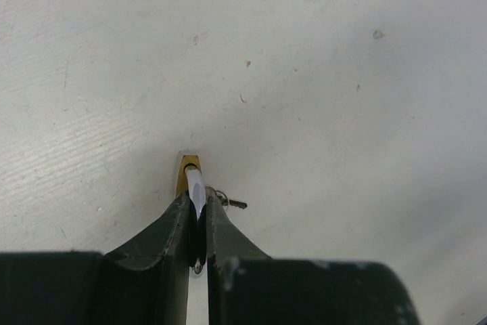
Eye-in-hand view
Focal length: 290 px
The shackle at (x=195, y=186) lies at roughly 0.135 m from the camera.
